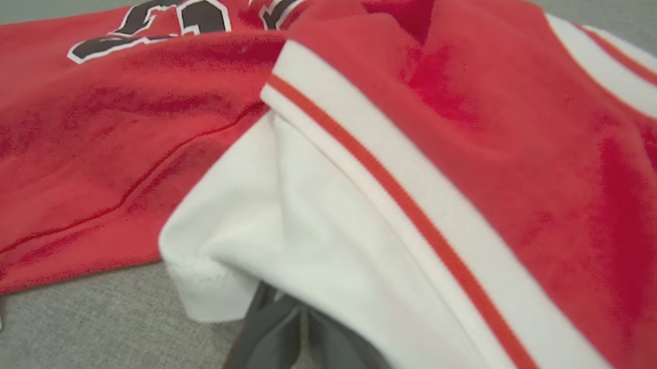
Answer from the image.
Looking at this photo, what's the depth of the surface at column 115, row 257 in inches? 5.8
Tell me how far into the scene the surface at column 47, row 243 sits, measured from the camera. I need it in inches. 5.9
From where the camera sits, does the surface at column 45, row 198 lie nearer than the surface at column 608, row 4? yes
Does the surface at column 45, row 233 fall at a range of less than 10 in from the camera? yes
